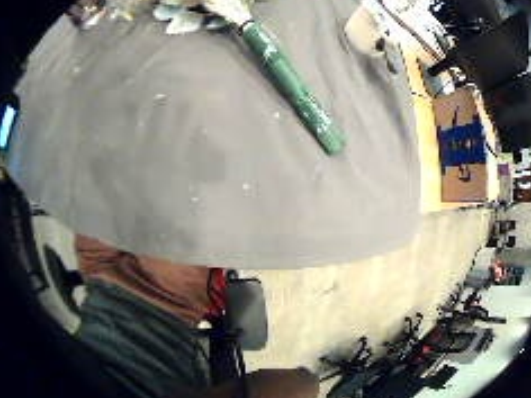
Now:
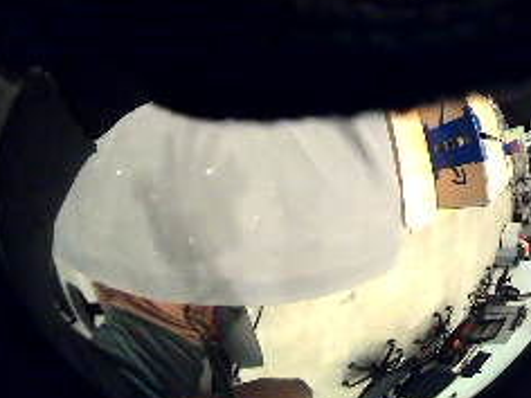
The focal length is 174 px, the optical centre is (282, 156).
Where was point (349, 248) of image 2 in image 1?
[383, 213]
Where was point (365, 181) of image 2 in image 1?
[398, 155]
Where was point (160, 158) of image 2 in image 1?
[217, 86]
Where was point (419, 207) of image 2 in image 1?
[427, 197]
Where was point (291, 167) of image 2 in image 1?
[345, 125]
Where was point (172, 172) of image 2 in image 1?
[229, 102]
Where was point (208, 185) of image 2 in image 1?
[268, 124]
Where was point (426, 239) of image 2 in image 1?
[409, 242]
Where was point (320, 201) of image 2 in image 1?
[366, 162]
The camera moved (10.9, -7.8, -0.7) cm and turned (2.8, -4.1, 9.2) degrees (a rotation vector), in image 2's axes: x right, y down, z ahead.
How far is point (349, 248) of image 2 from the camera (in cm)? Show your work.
Match in image 1: (383, 213)
Lens distortion: too large to triangulate
Depth ≈ 28.3 cm
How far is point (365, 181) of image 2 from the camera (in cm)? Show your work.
Match in image 1: (398, 155)
Lens distortion: too large to triangulate
Depth ≈ 32.3 cm
